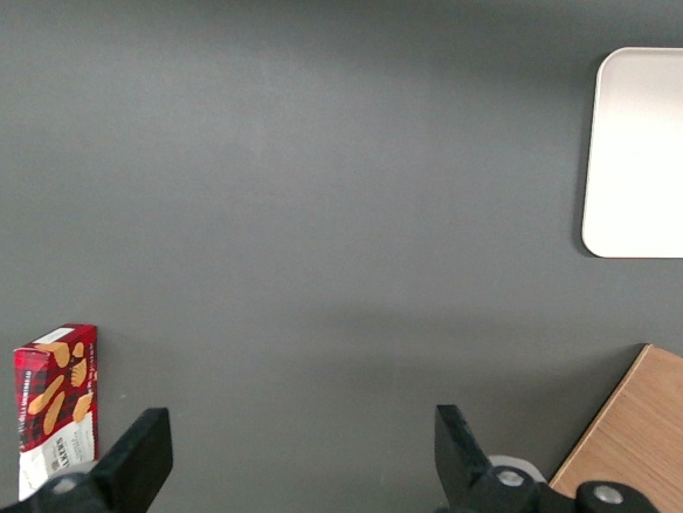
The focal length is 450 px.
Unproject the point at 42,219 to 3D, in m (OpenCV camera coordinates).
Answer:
(-0.395, -0.049, 0.590)

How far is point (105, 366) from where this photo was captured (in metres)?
0.62

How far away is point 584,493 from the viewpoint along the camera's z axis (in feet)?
0.32

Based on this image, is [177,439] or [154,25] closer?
[154,25]

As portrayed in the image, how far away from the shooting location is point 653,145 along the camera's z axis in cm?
60.3

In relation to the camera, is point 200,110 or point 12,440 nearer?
point 200,110

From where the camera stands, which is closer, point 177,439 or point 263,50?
point 263,50

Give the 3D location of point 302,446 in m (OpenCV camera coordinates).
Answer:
(-0.057, 0.275, 0.649)

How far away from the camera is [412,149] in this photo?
594 mm

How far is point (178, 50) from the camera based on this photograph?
1.857 feet

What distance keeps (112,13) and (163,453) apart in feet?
1.96

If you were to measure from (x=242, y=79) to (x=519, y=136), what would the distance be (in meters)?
0.36

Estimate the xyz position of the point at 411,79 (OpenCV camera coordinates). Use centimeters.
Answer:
(8.8, -22.5, 58.1)

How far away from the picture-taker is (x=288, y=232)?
1.981 ft

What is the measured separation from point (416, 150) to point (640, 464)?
0.48 m

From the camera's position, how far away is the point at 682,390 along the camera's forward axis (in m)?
0.56

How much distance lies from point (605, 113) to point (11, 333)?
850 mm

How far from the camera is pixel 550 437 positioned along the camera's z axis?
65.9cm

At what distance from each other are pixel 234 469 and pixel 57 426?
24.2cm

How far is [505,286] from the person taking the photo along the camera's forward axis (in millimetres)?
625

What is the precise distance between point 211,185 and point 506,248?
404 millimetres
